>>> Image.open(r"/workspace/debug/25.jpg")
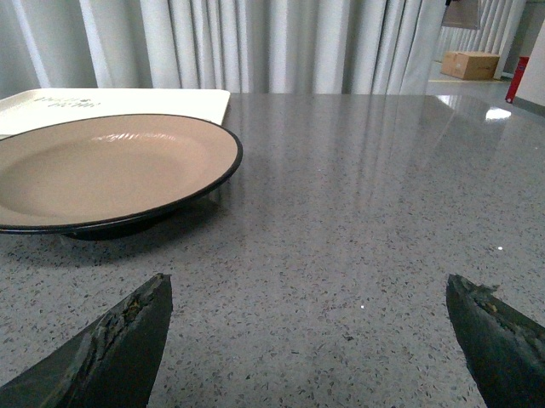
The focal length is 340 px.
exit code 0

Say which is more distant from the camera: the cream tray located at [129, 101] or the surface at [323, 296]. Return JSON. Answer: {"value": "cream tray located at [129, 101]"}
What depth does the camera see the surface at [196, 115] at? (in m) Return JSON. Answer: {"value_m": 0.535}
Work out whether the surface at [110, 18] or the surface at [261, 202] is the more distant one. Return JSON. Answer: {"value": "surface at [110, 18]"}
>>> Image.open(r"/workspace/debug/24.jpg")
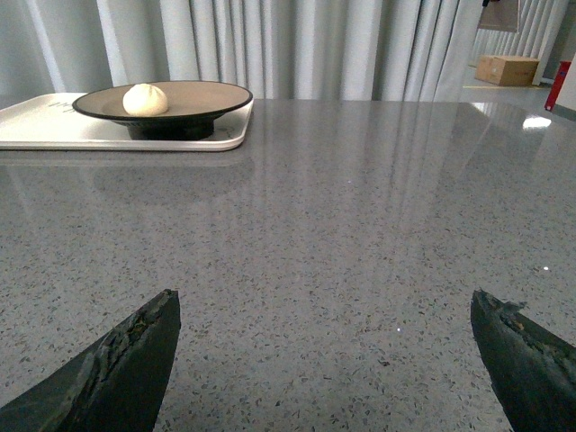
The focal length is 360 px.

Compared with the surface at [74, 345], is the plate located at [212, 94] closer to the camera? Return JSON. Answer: {"value": false}
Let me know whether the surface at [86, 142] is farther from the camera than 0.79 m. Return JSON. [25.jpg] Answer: {"value": false}
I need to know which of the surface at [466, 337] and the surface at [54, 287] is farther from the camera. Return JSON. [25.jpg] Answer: {"value": "surface at [54, 287]"}
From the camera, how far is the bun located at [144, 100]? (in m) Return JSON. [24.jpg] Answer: {"value_m": 0.471}
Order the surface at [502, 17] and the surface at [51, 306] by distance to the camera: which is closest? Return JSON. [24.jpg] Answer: {"value": "surface at [51, 306]"}
